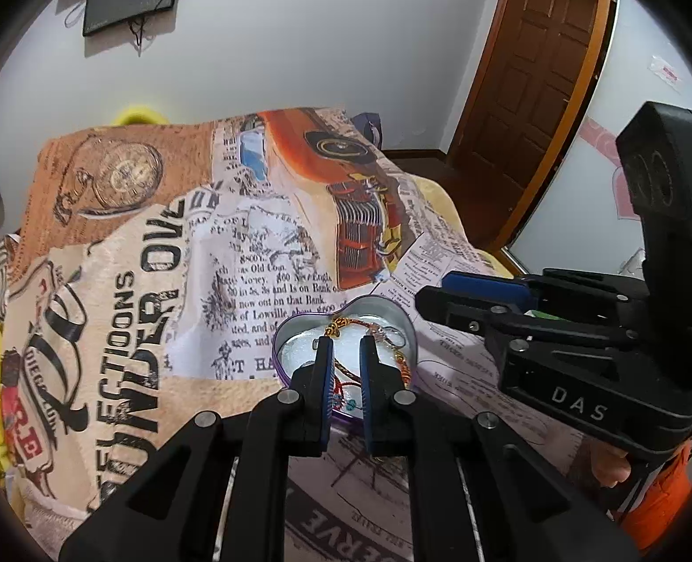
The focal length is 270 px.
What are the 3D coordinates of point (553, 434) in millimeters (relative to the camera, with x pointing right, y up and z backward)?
(172, -130, -149)

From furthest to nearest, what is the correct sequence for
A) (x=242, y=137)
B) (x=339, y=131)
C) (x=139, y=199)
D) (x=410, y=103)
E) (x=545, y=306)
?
(x=410, y=103) > (x=339, y=131) > (x=242, y=137) > (x=139, y=199) > (x=545, y=306)

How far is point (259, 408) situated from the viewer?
7.2cm

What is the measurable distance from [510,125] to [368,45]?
102.9cm

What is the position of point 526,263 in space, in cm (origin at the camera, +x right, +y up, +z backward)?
(83.5, 7.7, -105.7)

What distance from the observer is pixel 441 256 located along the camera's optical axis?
11.56 inches

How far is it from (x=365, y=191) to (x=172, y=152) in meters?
0.336

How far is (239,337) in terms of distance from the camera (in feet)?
0.636

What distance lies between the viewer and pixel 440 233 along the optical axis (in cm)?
33.9

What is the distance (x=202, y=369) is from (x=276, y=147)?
1.555 ft

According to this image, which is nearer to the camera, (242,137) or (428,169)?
(242,137)

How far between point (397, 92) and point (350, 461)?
1.771 meters

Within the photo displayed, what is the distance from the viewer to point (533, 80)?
1.022 m

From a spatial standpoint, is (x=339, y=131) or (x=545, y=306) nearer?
(x=545, y=306)

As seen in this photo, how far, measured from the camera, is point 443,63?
127.6 centimetres

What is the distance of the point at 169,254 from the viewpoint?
206 millimetres

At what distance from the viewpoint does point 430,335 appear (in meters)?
0.223
